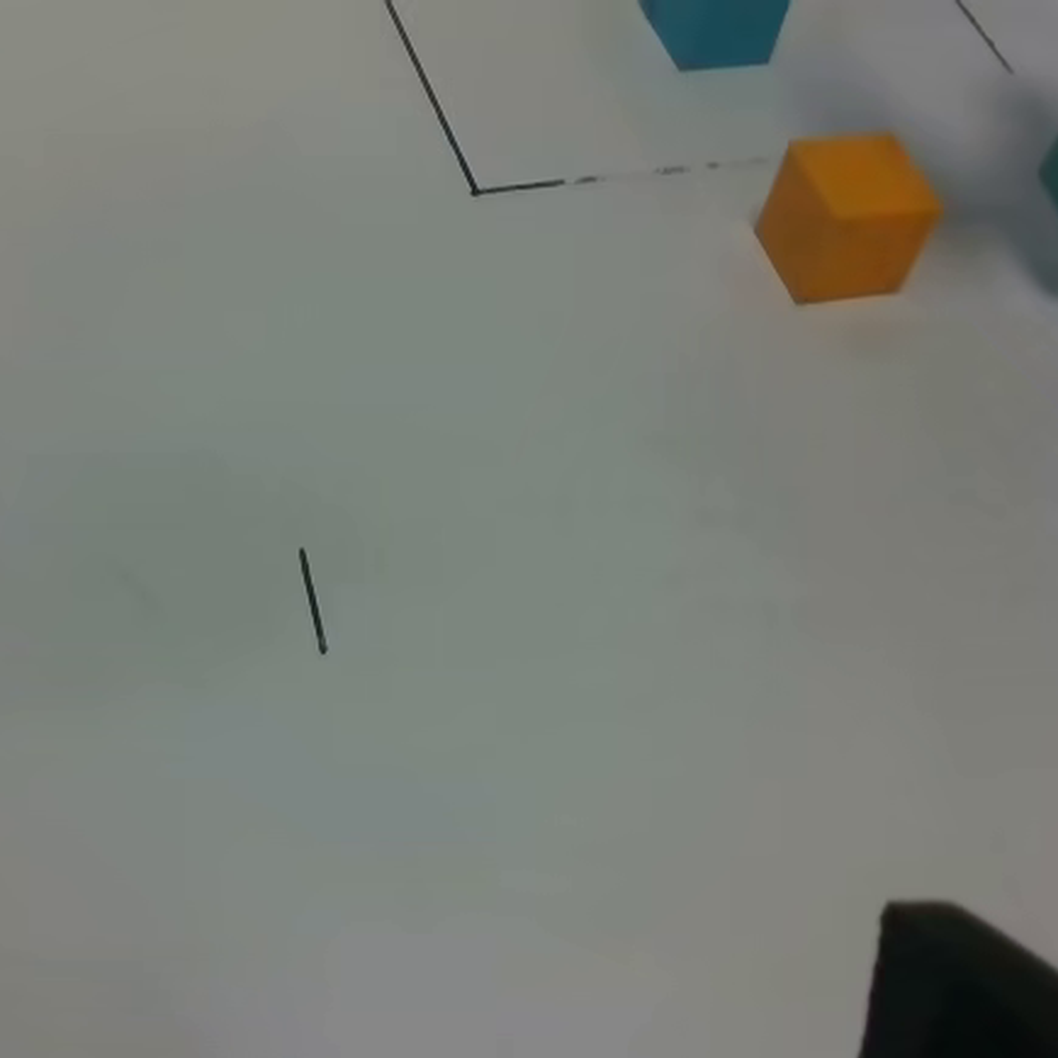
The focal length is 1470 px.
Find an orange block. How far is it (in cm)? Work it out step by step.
Location: (852, 212)
Endpoints: (756, 226), (940, 206)
Size in the image = √((940 − 756)² + (226 − 206)²) = 185 px
True size ≈ 6.4 cm
Distance = focal length × true size / size in the image = 1470 × 6.4 / 185 = 50.9 cm
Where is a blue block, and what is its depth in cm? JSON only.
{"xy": [711, 35], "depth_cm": 58.0}
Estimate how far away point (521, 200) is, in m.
0.543
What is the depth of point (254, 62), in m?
0.580
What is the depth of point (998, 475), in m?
0.480
